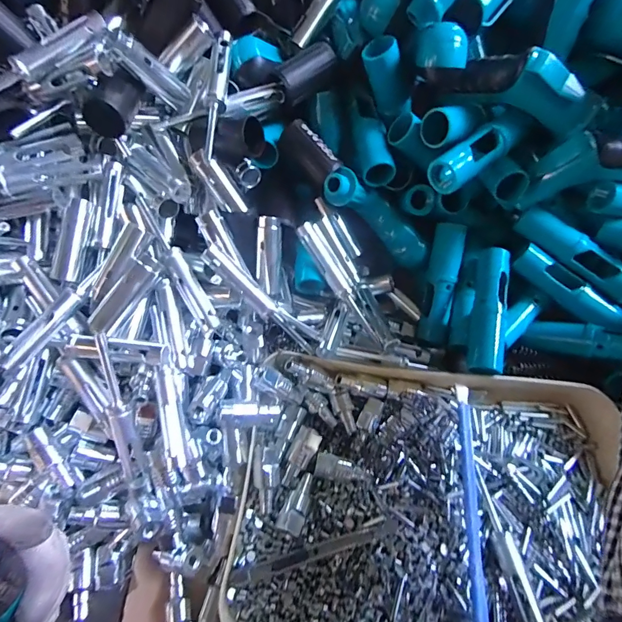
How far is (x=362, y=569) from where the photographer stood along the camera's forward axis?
1.001ft

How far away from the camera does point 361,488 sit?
334mm

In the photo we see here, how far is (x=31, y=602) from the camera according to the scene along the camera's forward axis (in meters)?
0.201

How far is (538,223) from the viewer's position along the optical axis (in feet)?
1.180

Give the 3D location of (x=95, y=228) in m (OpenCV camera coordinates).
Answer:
(-0.186, -0.071, 0.328)

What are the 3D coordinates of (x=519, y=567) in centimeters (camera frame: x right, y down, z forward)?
(16.1, 19.8, 29.5)

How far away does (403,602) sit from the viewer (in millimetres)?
294

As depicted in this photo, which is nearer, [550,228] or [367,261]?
[550,228]

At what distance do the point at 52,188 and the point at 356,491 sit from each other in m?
0.367

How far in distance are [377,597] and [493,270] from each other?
29.3cm

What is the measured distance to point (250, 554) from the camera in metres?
0.302

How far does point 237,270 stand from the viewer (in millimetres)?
312

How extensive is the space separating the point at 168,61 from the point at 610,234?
43.0 cm

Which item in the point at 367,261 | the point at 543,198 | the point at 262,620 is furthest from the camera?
the point at 367,261

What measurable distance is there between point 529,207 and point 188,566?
42.8cm

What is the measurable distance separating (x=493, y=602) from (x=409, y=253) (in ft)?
0.983

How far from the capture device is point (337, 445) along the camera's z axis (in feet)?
1.185

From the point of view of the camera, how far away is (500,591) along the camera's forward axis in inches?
11.46

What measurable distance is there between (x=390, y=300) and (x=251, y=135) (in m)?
0.223

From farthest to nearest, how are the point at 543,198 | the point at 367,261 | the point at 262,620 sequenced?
1. the point at 367,261
2. the point at 543,198
3. the point at 262,620

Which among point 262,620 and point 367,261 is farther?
point 367,261

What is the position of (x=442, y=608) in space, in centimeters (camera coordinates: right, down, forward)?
(9.9, 22.5, 28.9)
